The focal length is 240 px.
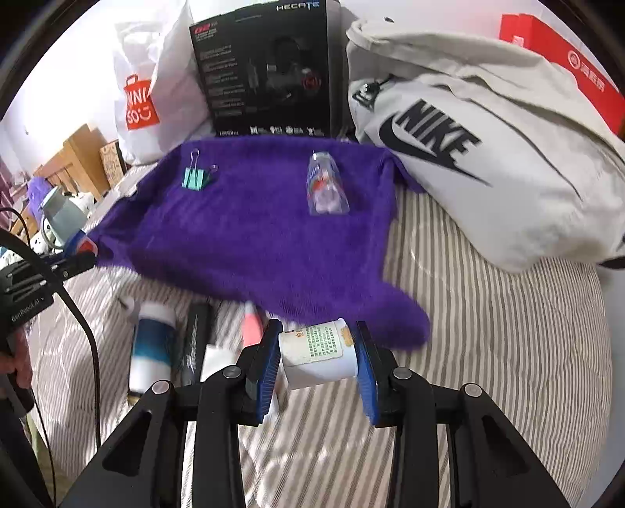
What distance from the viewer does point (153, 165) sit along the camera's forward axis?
36.1cm

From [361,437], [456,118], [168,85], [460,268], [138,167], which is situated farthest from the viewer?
[138,167]

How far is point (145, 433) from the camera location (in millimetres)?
43

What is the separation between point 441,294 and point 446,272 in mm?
24

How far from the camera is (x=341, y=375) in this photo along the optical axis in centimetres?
9.7

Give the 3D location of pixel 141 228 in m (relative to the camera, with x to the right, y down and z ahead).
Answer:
(-0.235, -0.051, 0.255)

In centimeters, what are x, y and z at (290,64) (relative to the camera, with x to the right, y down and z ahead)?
(-3.6, -26.9, 23.6)

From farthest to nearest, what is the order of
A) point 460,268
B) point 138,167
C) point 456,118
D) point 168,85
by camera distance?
point 138,167 → point 168,85 → point 460,268 → point 456,118

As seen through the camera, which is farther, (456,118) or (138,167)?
(138,167)

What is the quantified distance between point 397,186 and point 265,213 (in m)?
0.158

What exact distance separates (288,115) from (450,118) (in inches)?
9.27

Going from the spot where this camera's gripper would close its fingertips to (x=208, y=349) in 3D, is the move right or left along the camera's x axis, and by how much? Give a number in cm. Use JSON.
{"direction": "left", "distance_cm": 7.8}

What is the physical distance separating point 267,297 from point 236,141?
24.7 centimetres

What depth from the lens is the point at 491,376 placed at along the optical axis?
143mm

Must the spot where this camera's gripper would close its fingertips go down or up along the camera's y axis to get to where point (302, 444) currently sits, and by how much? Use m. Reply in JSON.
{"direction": "down", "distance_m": 0.086}

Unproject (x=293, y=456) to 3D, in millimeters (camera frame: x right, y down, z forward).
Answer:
(-16, 131, 127)

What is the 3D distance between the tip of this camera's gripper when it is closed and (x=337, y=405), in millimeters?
65

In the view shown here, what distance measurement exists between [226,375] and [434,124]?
247mm

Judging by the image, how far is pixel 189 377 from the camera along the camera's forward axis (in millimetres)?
150

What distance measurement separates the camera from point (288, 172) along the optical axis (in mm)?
283

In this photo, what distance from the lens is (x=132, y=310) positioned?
0.567 ft

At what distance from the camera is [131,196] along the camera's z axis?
0.249 m

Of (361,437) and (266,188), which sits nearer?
(361,437)

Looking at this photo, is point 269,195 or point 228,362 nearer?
point 228,362

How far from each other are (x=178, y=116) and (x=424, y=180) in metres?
0.384

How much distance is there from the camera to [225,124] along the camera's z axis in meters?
0.339

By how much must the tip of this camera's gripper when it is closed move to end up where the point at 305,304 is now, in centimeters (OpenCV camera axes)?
(-0.9, -1.1, 2.8)
